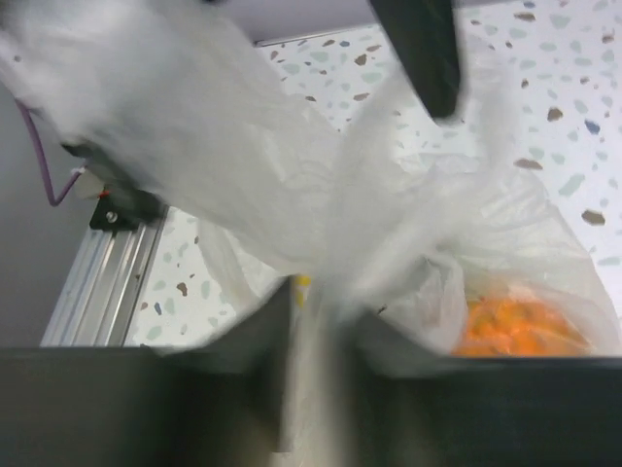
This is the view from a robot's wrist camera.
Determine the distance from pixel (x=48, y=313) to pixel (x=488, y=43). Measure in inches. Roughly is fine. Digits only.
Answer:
25
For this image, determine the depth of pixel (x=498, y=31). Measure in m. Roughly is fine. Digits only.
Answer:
0.49
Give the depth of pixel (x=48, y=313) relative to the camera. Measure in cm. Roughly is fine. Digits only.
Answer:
45
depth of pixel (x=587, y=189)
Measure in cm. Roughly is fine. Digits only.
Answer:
36
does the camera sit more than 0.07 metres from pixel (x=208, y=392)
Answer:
no
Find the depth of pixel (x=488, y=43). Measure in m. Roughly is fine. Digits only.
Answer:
0.48
